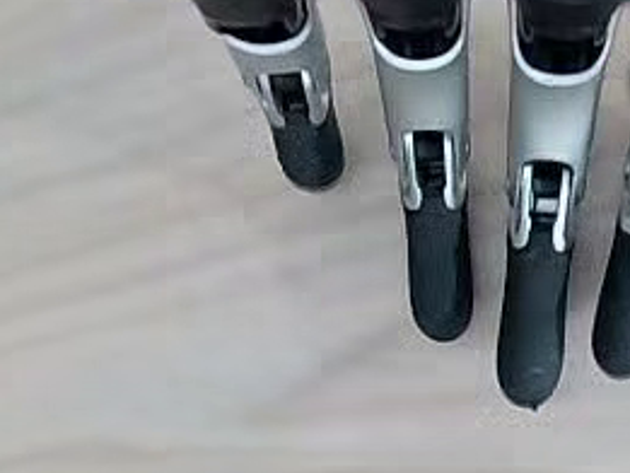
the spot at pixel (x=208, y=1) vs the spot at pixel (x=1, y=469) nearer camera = The spot at pixel (x=208, y=1)
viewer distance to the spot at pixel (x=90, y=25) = 22 cm
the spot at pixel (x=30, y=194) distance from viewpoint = 24 cm
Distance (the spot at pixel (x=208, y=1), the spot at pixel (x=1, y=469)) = 22 cm
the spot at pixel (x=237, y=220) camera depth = 21 cm
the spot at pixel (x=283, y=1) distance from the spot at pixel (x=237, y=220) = 8 cm
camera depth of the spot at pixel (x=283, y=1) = 13 cm
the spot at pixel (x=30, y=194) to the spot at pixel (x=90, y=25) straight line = 5 cm
